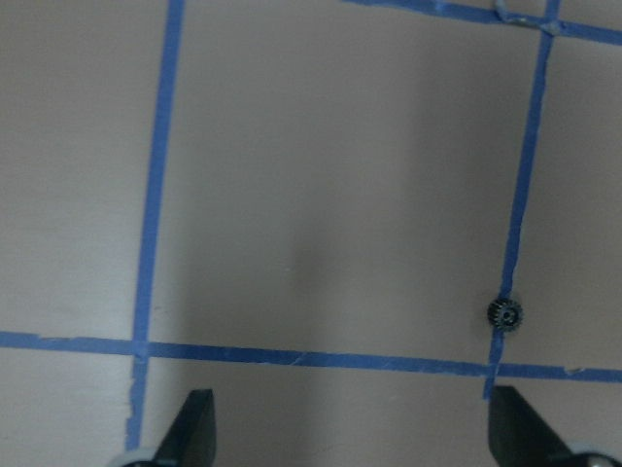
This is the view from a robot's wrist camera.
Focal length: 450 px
Q1. i need the depth for the surface at (492, 92)
(Unit: centimetres) Just the number.
A1. 29.2

Q2. Would the surface at (604, 108) be more than 63 centimeters from the camera in this shot? Write 1 for yes and 0 for no.
A2. 0

Q3. Find the distance between the surface at (190, 139) and the camera. (Unit: centimetres) Just the number.
A3. 27.5

Q4. Estimate the camera's range to the surface at (101, 77). (Unit: centimetres) Just the number.
A4. 26.8

